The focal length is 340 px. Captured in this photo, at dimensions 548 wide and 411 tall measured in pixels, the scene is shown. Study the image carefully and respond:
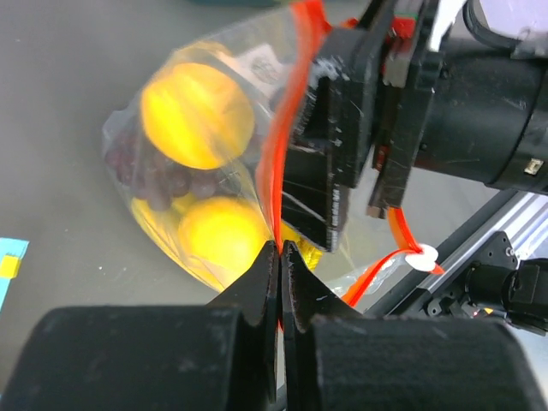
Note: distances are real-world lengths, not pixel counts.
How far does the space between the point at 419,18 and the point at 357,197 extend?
0.330 meters

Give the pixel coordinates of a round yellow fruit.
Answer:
[197,116]

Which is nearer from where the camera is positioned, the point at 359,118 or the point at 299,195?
the point at 359,118

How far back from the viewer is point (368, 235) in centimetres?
43.4

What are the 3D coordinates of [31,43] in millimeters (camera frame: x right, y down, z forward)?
(-220, -145, 294)

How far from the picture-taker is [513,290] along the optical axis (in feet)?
1.400

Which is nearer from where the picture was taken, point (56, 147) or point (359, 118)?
point (359, 118)

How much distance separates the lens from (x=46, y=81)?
298 millimetres

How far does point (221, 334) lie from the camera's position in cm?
3.4

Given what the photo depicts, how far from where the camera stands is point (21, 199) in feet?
0.952

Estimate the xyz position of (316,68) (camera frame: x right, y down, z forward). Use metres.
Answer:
(0.011, -0.039, 0.095)

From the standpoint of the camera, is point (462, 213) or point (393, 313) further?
point (462, 213)

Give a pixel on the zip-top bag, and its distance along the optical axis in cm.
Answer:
(128,137), 32.1 cm

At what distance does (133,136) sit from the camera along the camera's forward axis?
322mm

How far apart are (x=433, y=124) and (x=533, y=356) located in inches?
25.45

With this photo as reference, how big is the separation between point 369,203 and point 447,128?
0.169 ft

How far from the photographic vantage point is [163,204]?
0.974 ft

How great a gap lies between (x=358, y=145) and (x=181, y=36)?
1.019 feet

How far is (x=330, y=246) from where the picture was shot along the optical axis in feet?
0.520
